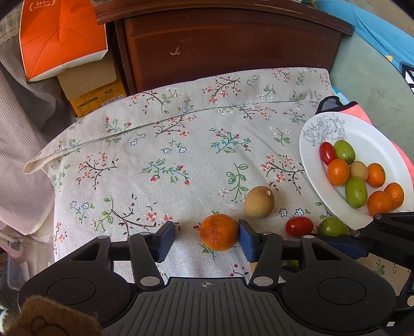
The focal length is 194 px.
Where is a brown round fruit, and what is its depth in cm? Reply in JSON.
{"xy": [259, 202], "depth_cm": 15.5}
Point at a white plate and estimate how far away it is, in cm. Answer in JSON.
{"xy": [362, 134], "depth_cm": 22.8}
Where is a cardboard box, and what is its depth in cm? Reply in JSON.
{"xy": [90, 85], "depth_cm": 30.6}
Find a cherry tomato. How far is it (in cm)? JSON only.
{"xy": [299, 226], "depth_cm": 15.2}
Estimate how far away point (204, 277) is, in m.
0.144
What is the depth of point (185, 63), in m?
0.246
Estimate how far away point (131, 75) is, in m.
0.239
